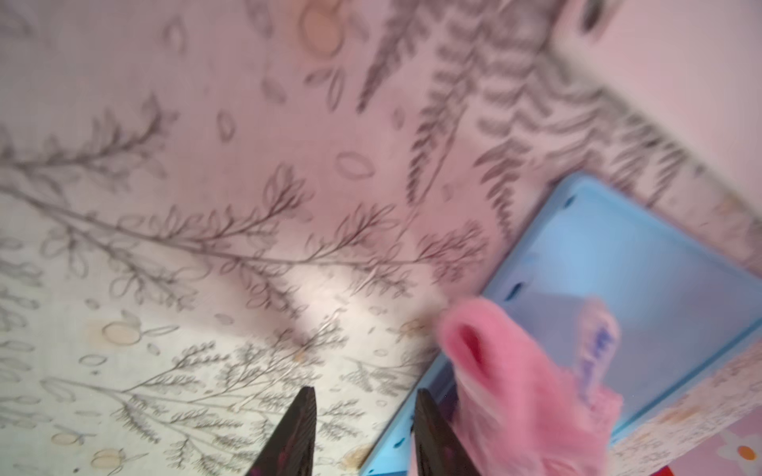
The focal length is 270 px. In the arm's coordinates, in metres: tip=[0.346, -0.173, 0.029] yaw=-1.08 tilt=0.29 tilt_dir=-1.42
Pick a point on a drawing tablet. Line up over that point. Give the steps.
Drawing tablet: at (649, 260)
Where the gripper would land: (361, 353)
Offset right in the picture ≈ 0.128 m
Offset up in the picture ≈ 0.026 m
Picture right, in the arm's axes = (cos(yaw), sin(yaw)) = (cos(-1.08), sin(-1.08)) = (0.471, -0.882)
Picture up, in the arm's axes = (-sin(yaw), cos(yaw)) = (0.882, 0.471)
Move = offset right × picture right + offset up × picture up = 0.128 × (0.471, -0.882) + 0.026 × (0.882, 0.471) = (0.083, -0.101) m
Target = tip + move = (0.346, -0.173) + (0.083, -0.101) = (0.429, -0.274) m
Length of the move = √(0.083² + (-0.101)²) = 0.131 m
Lined up already (within 0.02 m)? 0.131 ≥ 0.02, so no
